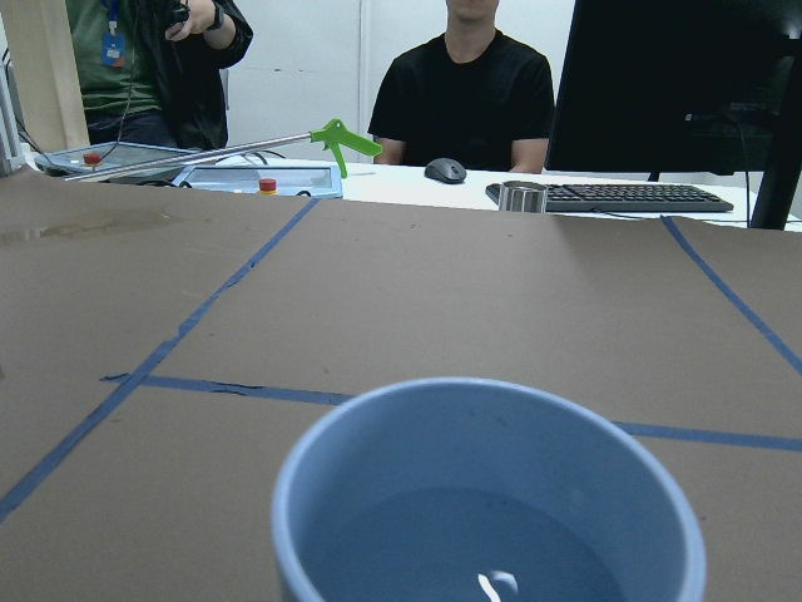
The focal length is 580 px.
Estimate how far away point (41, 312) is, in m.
0.396
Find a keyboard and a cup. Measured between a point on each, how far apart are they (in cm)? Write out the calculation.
Keyboard: at (613, 196), depth ≈ 109.7 cm
Cup: at (483, 496), depth ≈ 15.2 cm
Offset across the image ≈ 45.1 cm
Depth offset = 109.7 - 15.2 = 94.5 cm
Straight-line distance = sqrt(offset across the image^2 + depth offset^2) = sqrt(45.1^2 + 94.5^2) = 104.7 cm
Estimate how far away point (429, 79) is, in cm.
151.3
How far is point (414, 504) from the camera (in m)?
0.151
